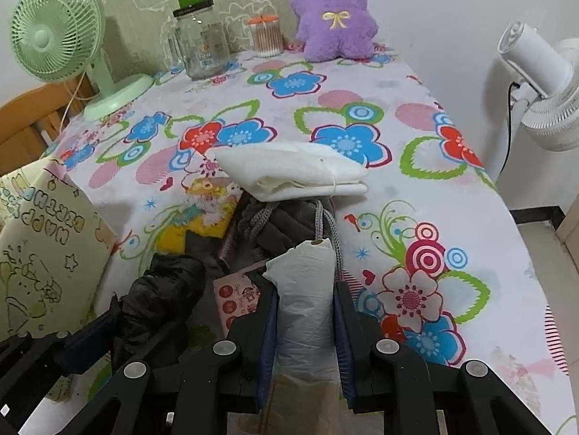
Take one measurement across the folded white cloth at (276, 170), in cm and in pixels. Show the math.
Real size: about 9.2 cm
Opposite edges: (226, 174), (362, 165)
Size in pixels = sqrt((362 - 226)^2 + (174 - 165)^2) = 136 px
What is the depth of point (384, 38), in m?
0.533
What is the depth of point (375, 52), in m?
0.458
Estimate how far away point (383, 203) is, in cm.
21.7
